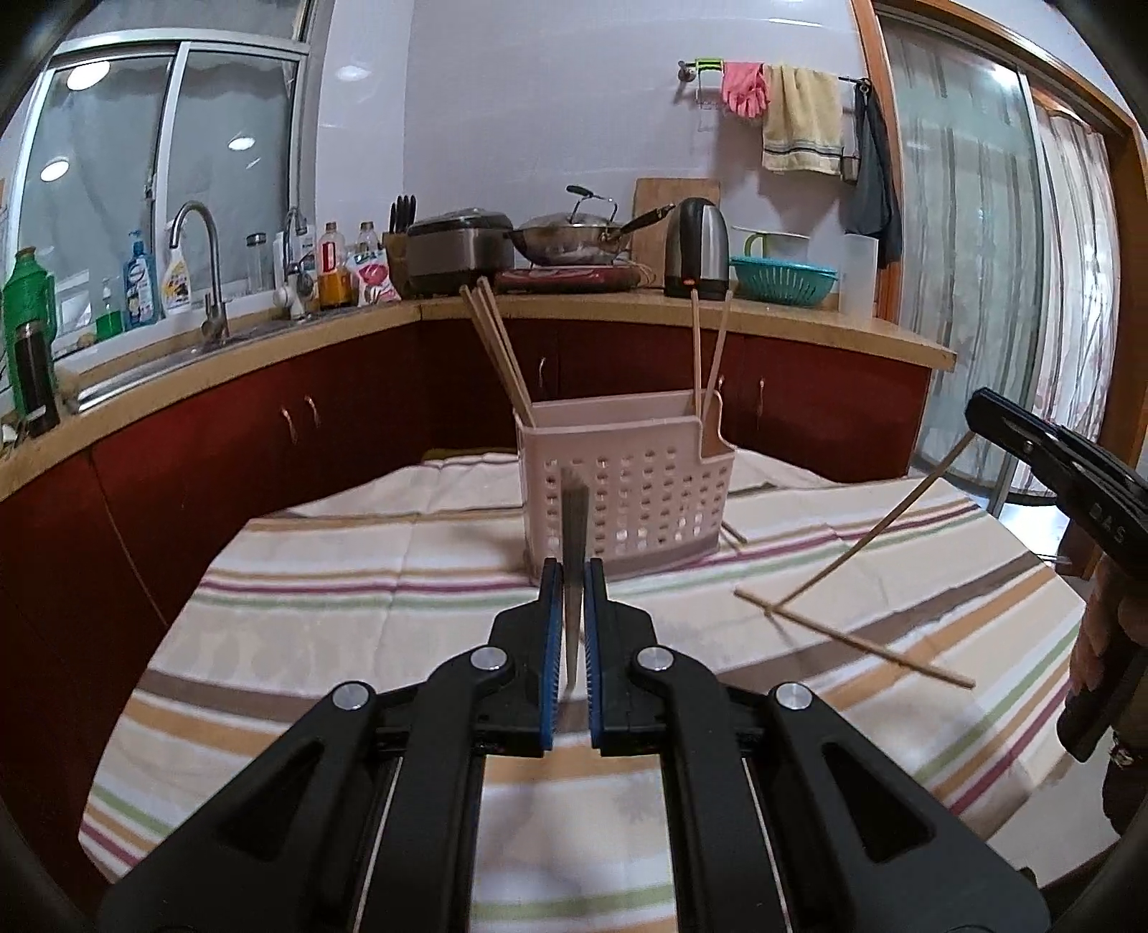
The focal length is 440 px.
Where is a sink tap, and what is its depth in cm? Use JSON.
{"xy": [213, 329], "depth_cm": 78.2}
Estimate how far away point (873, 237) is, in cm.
87.0
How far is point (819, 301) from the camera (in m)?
0.911
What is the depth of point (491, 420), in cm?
100.3
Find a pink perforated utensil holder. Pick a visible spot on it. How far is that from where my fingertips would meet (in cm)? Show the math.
Where the fingertips would meet: pixel (573, 579), depth ≈ 13.1 cm
Pink perforated utensil holder: pixel (655, 474), depth ≈ 34.0 cm
Forward = object depth - fingertip depth = 34.0 - 13.1 = 20.9 cm
Right of the fingertips ≈ 6.3 cm
Down from the fingertips ≈ -2.7 cm
Total distance = sqrt(forward^2 + right^2 + down^2) = sqrt(20.9^2 + 6.3^2 + (-2.7)^2) = 22.0 cm
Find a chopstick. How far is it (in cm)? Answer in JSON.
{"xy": [859, 643], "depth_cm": 27.9}
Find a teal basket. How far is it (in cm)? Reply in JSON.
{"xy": [763, 280], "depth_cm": 91.5}
